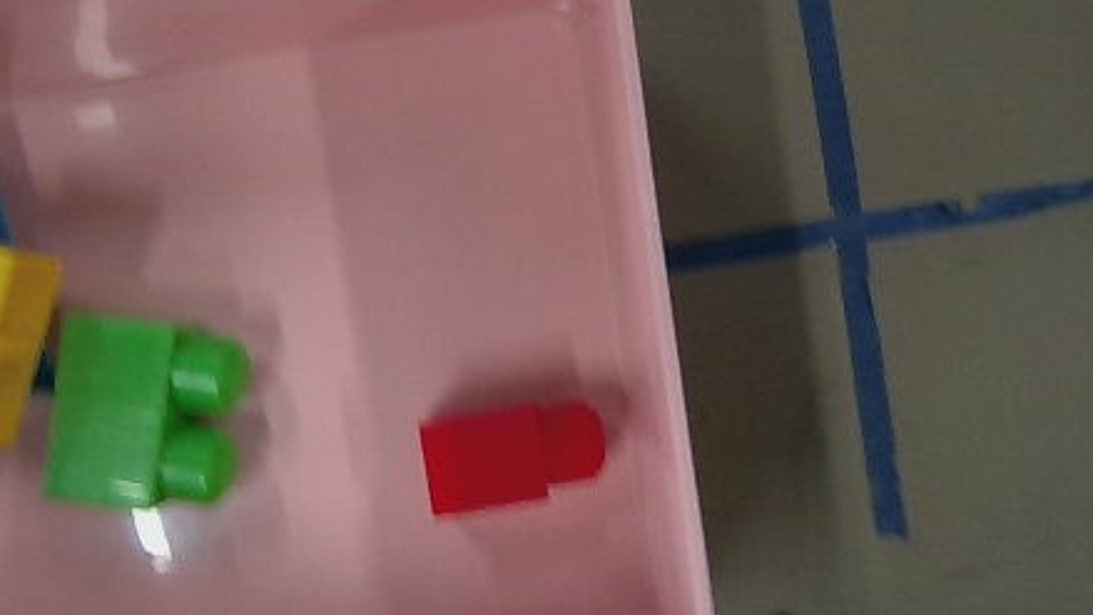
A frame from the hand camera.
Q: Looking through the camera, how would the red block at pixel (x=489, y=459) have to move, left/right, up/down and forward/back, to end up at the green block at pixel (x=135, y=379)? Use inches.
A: left: 5, then up: 1, then forward: 0
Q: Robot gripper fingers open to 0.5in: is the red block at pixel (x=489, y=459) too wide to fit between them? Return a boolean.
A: True
